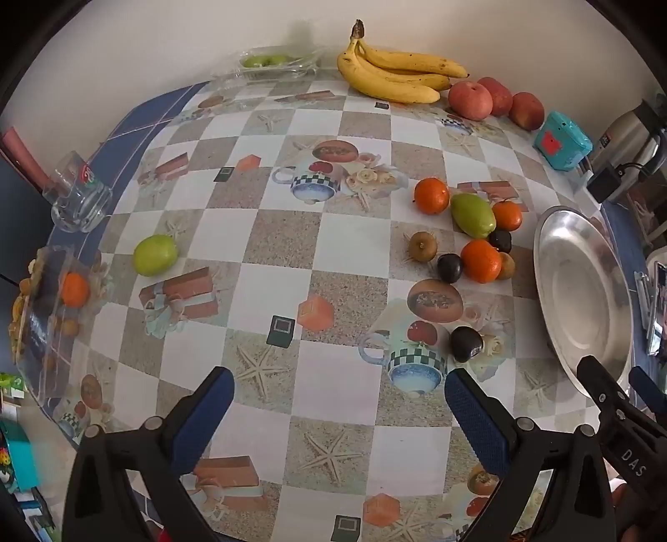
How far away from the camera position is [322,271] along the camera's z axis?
0.219 m

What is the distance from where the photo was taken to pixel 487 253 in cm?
18.8

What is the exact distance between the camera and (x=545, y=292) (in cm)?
21.0

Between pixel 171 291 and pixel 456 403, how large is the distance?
9.85 inches

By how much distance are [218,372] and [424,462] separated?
176 millimetres

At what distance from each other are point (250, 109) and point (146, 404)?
40.8 centimetres

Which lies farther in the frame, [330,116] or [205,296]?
[330,116]

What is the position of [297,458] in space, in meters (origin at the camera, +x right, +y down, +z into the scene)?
(-0.032, 0.130, 0.169)

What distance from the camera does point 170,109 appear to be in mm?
334

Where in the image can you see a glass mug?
(79,196)

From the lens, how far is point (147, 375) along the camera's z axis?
0.188m

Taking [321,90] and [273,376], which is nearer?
[273,376]

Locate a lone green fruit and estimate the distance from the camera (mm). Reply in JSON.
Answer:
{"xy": [155, 254], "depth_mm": 193}

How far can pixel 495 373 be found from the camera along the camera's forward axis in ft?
0.620

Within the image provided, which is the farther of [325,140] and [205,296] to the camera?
[325,140]

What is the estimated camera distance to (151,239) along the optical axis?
0.193 metres

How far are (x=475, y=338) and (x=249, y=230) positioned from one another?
223 millimetres

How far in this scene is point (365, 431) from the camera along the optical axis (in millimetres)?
177

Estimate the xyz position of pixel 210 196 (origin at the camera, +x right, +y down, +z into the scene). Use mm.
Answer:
(-144, -110, 248)
